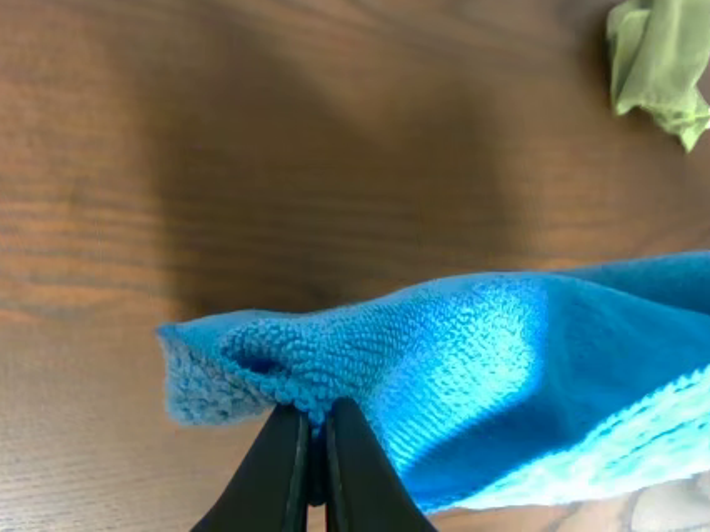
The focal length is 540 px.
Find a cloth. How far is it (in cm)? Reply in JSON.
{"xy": [665, 22], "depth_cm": 52.1}
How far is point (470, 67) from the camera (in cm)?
47.4
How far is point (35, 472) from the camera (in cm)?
29.6
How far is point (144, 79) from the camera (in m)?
0.355
